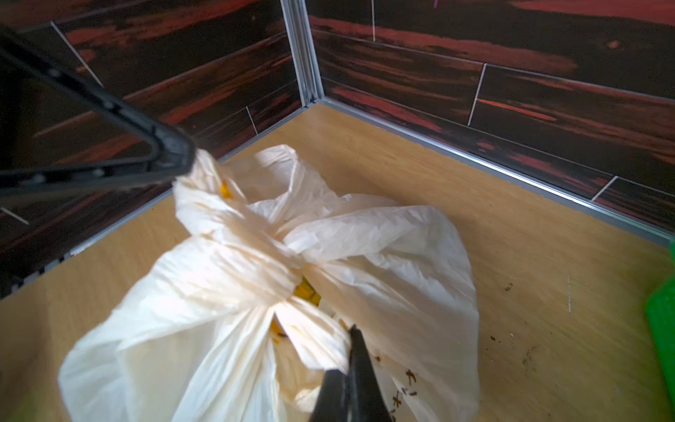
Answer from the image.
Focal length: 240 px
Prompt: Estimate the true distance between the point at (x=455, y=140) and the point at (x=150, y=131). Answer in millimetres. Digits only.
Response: 525

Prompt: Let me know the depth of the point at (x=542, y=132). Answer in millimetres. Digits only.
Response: 381

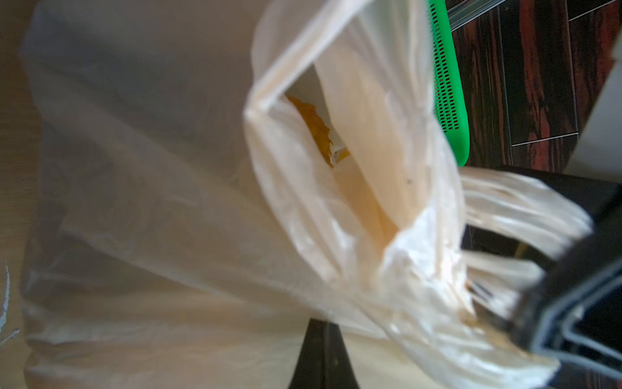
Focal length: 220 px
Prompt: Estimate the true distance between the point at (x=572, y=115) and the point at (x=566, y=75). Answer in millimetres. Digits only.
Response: 83

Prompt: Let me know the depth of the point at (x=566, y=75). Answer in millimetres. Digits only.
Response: 474

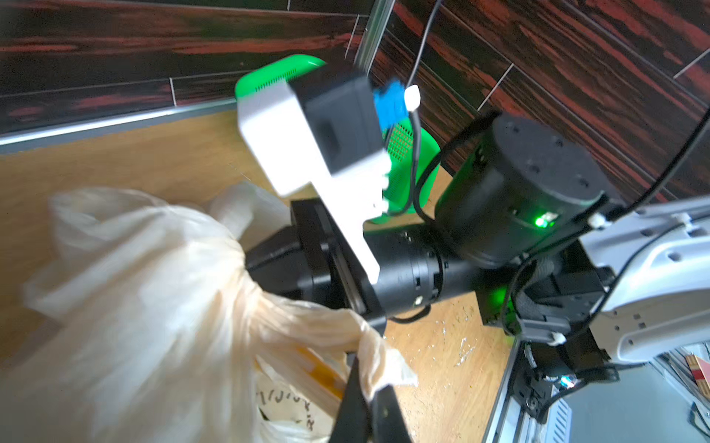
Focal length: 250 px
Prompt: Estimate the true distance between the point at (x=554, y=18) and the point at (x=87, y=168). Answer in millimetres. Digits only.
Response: 814

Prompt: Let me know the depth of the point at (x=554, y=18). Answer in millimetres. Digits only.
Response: 472

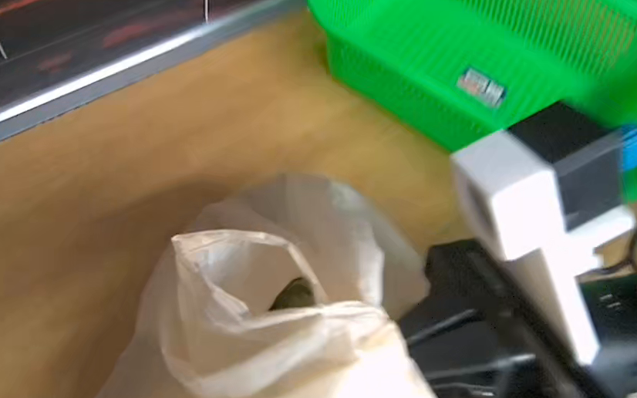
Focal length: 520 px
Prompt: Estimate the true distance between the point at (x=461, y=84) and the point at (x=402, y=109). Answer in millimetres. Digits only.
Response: 108

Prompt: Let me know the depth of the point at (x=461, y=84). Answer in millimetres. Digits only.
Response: 609

